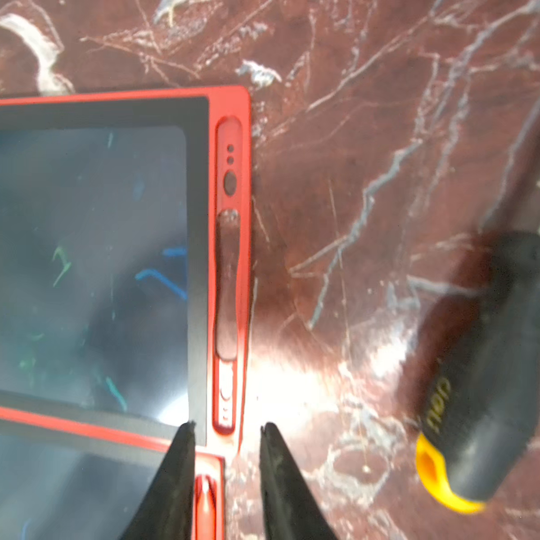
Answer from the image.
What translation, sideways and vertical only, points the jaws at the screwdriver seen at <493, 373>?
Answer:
Right: 8.1 centimeters / up: 1.9 centimeters
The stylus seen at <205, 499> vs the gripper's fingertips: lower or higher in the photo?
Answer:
Lower
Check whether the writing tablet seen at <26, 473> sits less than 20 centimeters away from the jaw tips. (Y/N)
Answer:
Y
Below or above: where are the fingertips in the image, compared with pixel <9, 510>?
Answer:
Above
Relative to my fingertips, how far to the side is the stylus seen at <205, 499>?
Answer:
Left: 1.0 centimeters
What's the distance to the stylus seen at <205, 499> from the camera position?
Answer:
14.5 centimeters
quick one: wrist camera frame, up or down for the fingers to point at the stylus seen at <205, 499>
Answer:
Down
